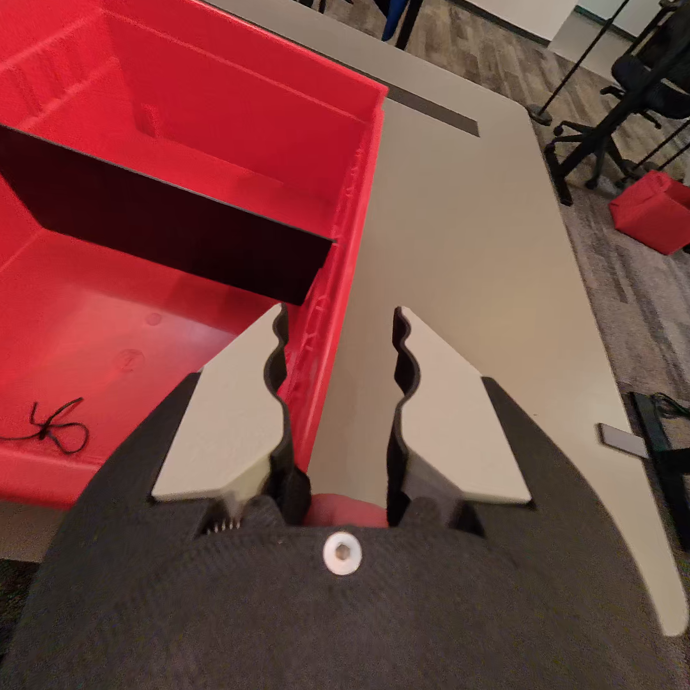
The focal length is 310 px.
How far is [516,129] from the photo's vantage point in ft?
1.715

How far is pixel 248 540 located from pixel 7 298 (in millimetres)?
234

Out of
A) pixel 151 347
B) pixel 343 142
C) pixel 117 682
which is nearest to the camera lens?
pixel 117 682

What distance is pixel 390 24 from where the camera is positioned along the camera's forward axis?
1523 mm

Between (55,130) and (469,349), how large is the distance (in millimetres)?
341

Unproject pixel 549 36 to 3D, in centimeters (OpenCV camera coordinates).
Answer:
(224.9, -339.7, 338.2)

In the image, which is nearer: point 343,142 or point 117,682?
point 117,682

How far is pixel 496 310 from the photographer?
31.1cm

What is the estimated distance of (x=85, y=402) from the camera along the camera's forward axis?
0.174 m

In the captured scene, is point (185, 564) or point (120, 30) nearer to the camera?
point (185, 564)

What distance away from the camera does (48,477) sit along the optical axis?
4.51 inches

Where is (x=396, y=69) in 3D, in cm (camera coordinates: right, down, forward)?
(8.4, -44.3, 49.4)

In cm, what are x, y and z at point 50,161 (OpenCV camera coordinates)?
(-15.4, -9.7, 16.1)

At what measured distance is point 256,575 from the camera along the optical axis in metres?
0.048

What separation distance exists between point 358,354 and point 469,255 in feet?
0.616

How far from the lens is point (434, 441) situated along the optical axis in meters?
0.073

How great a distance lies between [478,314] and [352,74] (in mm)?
221

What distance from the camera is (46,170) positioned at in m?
0.167

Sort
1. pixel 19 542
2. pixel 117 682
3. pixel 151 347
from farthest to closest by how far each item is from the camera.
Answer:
pixel 151 347
pixel 19 542
pixel 117 682

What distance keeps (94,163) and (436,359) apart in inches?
7.66

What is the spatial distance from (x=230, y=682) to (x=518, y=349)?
0.314m

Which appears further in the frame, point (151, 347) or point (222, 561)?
point (151, 347)

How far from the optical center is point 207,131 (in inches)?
10.46
